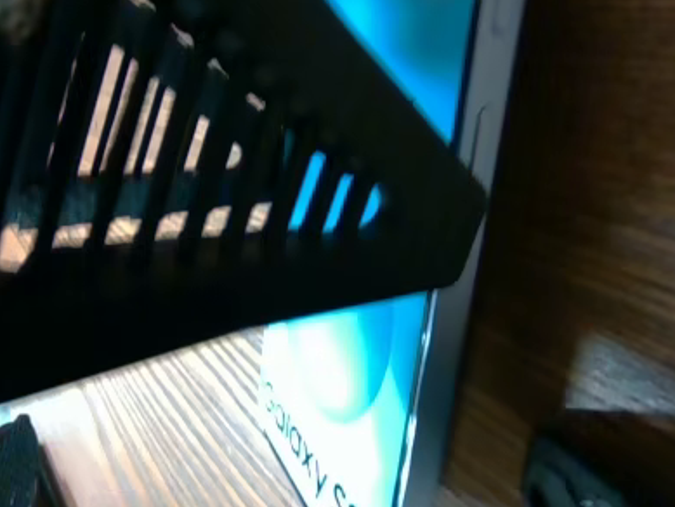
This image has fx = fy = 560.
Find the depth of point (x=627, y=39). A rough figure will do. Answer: 86 millimeters
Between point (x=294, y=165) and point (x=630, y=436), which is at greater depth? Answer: Point (x=630, y=436)
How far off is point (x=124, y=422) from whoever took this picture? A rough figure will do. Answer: 260 millimeters
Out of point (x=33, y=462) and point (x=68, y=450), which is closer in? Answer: Point (x=33, y=462)
